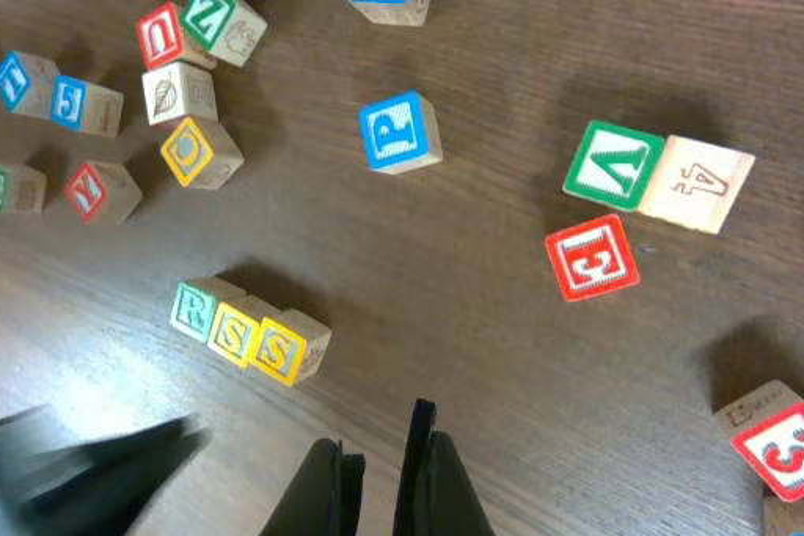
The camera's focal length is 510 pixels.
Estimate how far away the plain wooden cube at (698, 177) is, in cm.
18.2
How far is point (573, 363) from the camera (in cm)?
25.0
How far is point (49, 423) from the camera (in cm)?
42.6
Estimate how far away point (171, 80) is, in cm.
29.3
